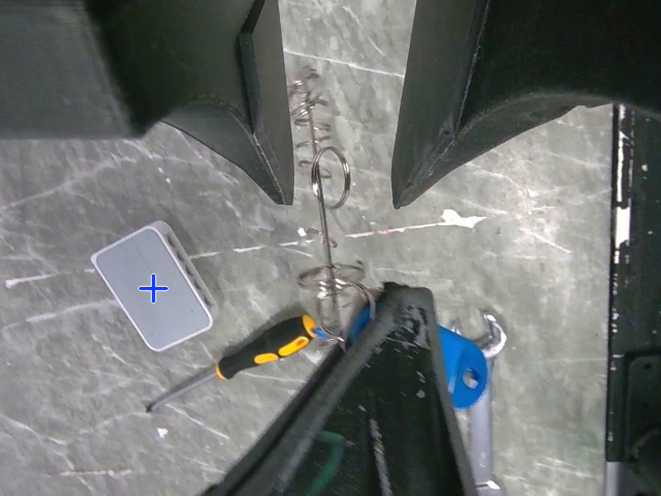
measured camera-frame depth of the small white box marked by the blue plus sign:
38.8 centimeters
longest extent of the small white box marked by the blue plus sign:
10.3 centimeters
